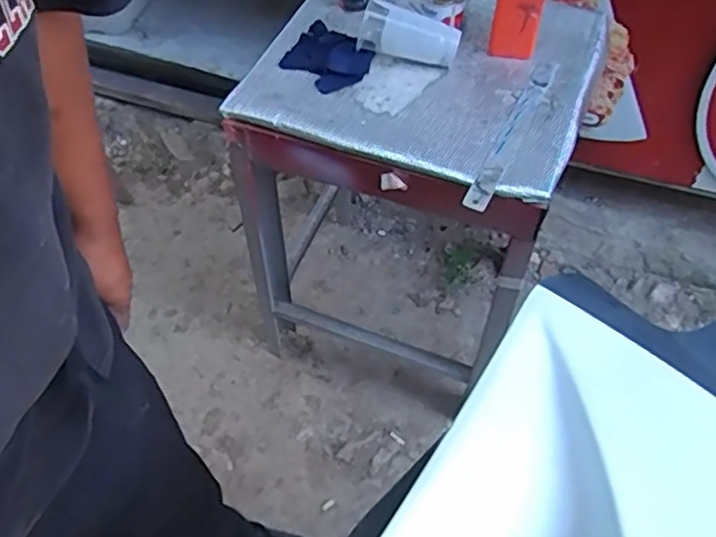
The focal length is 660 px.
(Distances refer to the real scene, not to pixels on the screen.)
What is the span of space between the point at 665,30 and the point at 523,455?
3.470 ft

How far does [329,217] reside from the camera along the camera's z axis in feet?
5.867

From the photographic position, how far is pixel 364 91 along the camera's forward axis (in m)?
1.000

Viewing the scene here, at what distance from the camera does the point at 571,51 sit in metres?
1.079

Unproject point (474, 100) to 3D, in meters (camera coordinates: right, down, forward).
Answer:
(0.174, -0.256, 0.995)

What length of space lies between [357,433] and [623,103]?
2.976 feet

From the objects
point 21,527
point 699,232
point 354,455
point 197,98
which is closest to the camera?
point 21,527

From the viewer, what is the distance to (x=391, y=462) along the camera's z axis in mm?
1411

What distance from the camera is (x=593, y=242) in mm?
1663

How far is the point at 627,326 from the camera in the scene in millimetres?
622

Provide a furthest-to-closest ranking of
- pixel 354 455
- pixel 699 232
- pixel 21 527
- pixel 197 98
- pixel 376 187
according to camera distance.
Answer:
pixel 197 98
pixel 699 232
pixel 354 455
pixel 376 187
pixel 21 527

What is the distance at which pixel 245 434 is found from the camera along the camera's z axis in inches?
56.68

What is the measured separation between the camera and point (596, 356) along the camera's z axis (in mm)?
618

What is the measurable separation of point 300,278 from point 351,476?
520 millimetres

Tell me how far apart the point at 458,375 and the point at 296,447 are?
1.220 ft

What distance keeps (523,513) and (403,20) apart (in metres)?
0.739

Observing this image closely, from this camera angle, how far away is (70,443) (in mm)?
564

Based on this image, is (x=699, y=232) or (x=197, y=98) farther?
(x=197, y=98)

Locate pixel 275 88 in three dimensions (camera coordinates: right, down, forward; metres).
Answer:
(-0.130, -0.282, 1.016)

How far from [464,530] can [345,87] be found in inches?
26.55

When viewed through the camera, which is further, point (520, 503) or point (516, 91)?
point (516, 91)

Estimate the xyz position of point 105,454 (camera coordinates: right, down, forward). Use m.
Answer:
(-0.240, 0.175, 0.629)

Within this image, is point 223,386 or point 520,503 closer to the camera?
point 520,503
